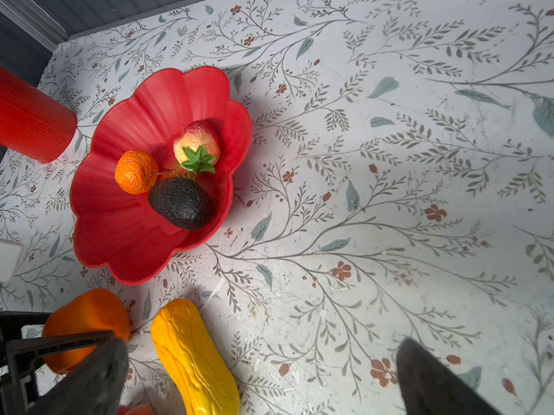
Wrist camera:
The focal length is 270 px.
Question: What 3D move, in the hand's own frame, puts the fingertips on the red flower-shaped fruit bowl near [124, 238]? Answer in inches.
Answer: Move 6.5 inches to the left, 4.1 inches down and 8.6 inches forward.

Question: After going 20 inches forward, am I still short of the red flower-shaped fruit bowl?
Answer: Nope

